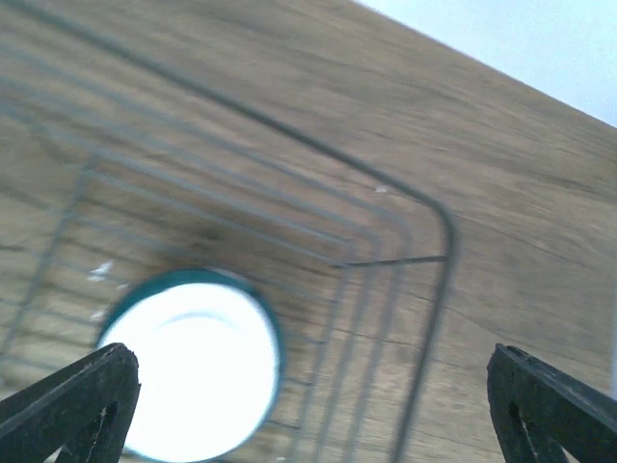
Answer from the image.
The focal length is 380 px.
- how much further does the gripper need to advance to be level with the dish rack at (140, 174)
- 188 mm
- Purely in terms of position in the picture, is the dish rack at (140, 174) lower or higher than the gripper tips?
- Higher
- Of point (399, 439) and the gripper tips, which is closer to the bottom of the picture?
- Point (399, 439)
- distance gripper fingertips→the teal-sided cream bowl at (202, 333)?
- 116 mm
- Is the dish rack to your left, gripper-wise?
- Yes
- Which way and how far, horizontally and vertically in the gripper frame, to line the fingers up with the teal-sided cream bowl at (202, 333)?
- Left by 57 mm, then down by 59 mm
